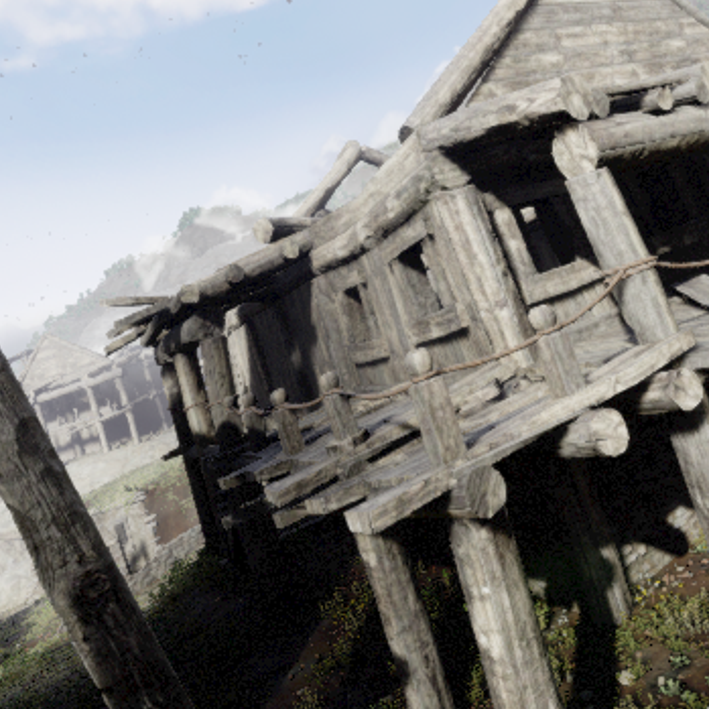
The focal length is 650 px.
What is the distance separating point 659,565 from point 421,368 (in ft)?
16.9

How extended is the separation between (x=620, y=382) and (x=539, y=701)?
2.22 m

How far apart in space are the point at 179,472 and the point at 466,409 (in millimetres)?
23437

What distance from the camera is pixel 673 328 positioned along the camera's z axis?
5.33 meters

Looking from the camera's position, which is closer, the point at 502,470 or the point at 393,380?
the point at 502,470

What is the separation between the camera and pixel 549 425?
14.7 ft

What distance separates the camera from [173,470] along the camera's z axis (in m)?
28.5

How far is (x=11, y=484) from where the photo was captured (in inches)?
205

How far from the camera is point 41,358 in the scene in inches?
1960

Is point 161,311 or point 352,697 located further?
point 161,311

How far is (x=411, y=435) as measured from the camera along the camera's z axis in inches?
256

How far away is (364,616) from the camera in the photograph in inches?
369

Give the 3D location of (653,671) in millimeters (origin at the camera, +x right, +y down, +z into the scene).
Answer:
(2842, 2962, 6102)

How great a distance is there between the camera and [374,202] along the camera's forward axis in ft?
29.9

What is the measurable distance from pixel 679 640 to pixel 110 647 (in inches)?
194

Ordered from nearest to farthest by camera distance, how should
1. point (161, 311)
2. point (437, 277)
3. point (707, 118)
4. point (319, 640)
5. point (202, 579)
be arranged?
point (707, 118), point (437, 277), point (319, 640), point (161, 311), point (202, 579)

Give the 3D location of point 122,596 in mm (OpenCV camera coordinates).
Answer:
(-1640, 1739, 5365)

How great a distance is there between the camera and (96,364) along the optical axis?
4793 centimetres

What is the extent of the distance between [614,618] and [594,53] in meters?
7.88

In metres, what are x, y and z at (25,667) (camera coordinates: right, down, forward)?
(-8.39, 8.06, 19.80)

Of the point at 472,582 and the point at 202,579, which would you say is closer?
the point at 472,582

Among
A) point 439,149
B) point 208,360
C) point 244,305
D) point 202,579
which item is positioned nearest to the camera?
point 439,149

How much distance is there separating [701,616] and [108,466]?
41480mm
